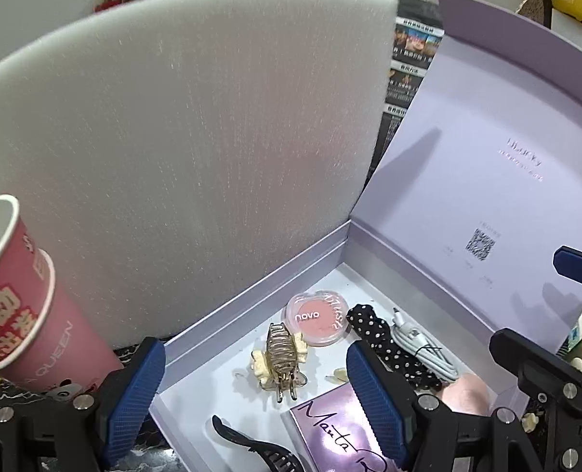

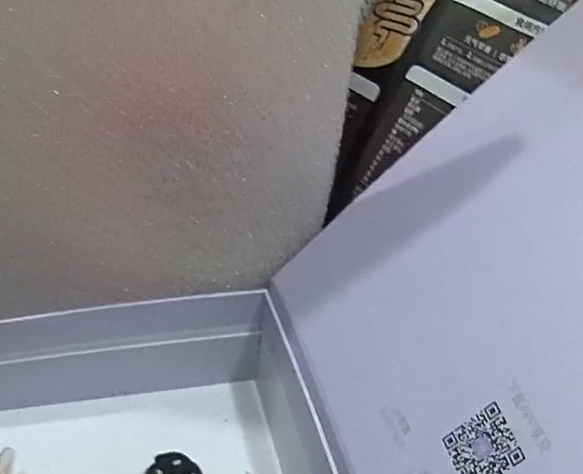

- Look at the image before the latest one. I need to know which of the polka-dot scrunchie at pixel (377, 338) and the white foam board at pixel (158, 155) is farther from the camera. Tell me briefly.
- The polka-dot scrunchie, I'd say.
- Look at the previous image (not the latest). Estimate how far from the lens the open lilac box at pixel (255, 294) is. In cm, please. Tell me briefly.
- That's 21.6 cm.
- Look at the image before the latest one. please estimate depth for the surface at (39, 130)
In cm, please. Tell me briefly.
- About 10.0 cm from the camera.
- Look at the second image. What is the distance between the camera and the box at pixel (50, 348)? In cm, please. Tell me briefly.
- 19.8 cm from the camera.
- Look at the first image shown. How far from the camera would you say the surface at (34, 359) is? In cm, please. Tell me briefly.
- Roughly 9.8 cm from the viewpoint.
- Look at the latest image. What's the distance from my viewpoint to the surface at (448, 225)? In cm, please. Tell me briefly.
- Roughly 16.9 cm from the viewpoint.
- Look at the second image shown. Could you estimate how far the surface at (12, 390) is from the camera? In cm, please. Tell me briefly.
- Somewhere near 20.2 cm.
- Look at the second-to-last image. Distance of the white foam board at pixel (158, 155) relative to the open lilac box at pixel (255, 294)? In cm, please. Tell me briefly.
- I get 12.3 cm.
